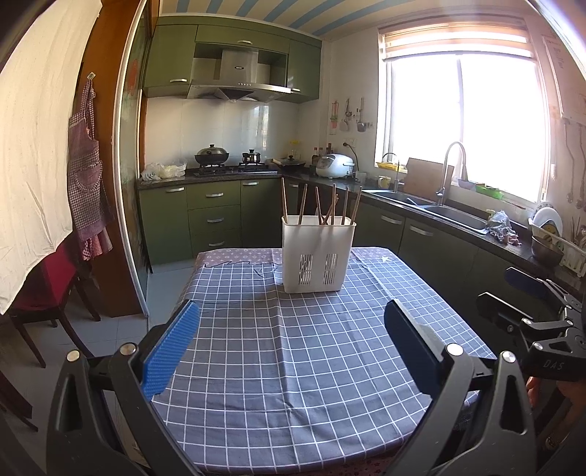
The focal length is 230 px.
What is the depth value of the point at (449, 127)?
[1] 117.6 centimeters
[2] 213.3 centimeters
1
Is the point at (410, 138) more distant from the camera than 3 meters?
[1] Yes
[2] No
2
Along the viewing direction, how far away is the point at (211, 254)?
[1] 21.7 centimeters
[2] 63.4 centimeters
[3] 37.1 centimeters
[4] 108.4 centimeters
2
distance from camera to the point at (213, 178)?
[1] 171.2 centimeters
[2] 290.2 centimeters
1
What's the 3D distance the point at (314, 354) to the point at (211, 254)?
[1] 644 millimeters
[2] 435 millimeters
2
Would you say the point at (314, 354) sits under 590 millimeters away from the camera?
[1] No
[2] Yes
2
